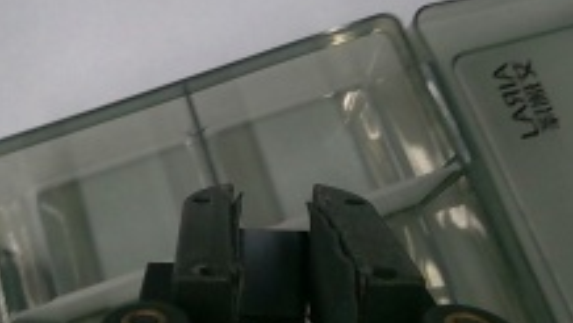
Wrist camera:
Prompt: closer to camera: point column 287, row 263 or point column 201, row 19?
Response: Point column 287, row 263.

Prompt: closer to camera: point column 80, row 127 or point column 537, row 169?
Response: Point column 80, row 127.

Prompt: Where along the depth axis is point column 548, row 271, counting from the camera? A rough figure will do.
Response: Roughly 0.19 metres.

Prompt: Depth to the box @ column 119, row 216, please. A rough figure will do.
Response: Roughly 0.19 metres.

